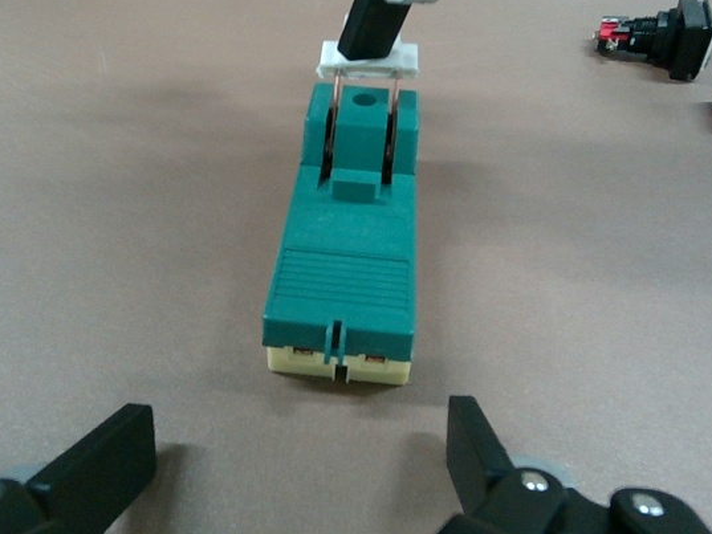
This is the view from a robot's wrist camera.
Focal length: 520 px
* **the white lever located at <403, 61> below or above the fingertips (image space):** Above
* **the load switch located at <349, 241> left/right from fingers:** Right 1.6 cm
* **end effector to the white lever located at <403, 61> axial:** 5.8 cm
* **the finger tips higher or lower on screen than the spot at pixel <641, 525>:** Higher
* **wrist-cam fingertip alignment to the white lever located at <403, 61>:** Right 3.9 cm, then up 12.8 cm
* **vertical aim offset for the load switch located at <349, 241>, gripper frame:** Up 5.9 cm
